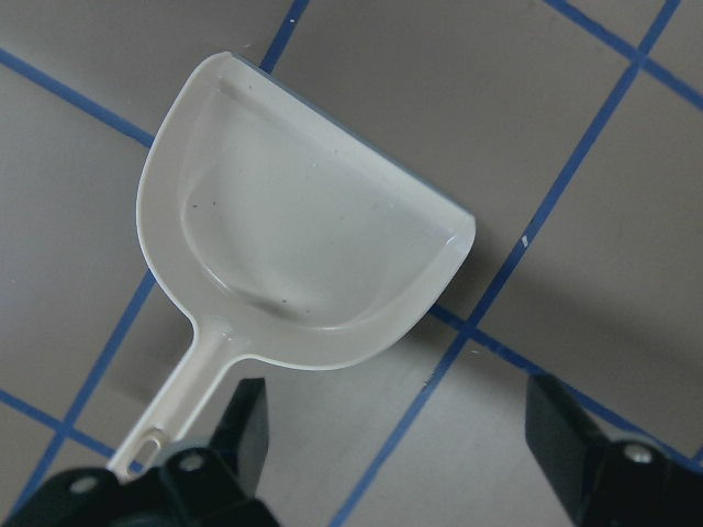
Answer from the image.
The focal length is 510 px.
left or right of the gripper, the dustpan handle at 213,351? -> To reach the dustpan handle at 213,351, the hand has to go left.
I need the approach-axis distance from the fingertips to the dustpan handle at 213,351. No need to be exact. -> Moving straight along its axis, the tool tip reaches the level of the dustpan handle at 213,351 after 7in.
